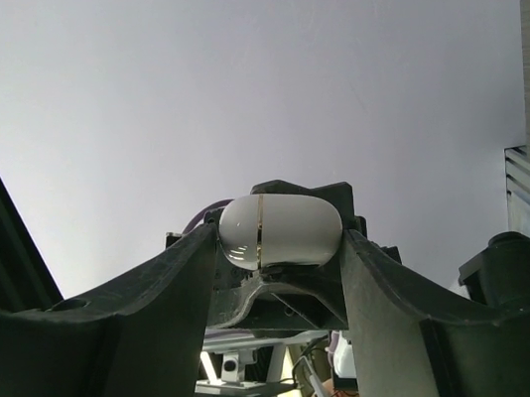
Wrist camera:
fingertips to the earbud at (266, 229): 0.5 in.
